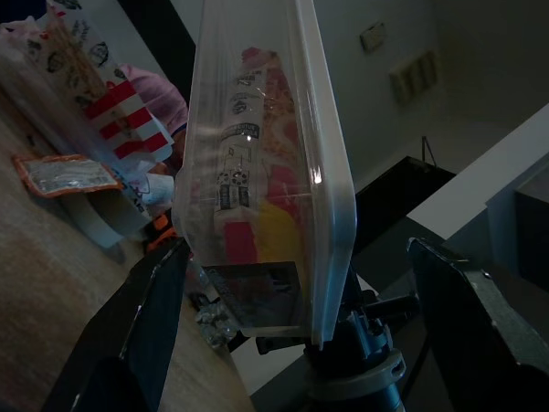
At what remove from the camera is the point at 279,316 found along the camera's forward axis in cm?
15.0

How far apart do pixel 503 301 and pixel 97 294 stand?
315 mm

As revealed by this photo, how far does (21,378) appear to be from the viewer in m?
0.18

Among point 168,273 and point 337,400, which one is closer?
point 168,273

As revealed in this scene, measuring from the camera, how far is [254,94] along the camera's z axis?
5.67 inches

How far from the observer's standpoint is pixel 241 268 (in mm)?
115

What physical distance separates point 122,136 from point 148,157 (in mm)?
39

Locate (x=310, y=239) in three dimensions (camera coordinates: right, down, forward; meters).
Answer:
(0.010, 0.009, 0.099)

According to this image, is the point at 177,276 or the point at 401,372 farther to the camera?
the point at 401,372

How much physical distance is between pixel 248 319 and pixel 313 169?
8.6cm

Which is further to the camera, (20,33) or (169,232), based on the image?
(169,232)

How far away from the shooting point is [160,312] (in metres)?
0.09

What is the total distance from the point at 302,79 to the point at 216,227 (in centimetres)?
5.7

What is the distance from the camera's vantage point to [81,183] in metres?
0.35

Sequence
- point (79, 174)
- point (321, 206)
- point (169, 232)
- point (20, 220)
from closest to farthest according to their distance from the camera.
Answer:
point (321, 206) < point (20, 220) < point (79, 174) < point (169, 232)

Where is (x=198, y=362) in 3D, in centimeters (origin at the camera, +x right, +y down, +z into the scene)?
(-9.5, 19.5, 46.5)

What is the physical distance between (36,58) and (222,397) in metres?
0.44

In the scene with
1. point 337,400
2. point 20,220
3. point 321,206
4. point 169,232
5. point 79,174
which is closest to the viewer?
point 321,206

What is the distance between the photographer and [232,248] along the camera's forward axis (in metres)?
0.11

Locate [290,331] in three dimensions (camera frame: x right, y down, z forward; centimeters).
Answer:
(0.7, 5.5, 16.3)

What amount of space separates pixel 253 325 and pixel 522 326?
0.11 m

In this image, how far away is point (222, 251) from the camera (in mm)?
111

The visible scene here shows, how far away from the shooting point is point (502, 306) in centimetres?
7.4
